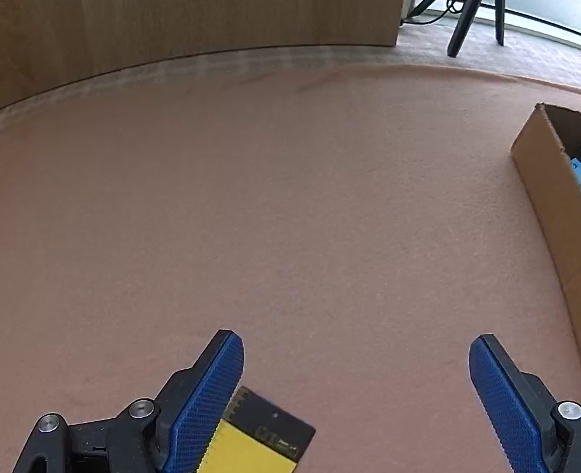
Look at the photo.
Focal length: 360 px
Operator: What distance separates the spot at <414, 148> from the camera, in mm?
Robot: 291 mm
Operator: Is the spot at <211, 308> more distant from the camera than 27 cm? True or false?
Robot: False
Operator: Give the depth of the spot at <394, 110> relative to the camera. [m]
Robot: 0.318 m
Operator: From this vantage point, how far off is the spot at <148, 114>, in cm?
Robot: 31.6 cm
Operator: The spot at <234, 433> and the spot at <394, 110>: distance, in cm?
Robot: 30.0 cm
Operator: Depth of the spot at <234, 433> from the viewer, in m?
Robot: 0.177 m
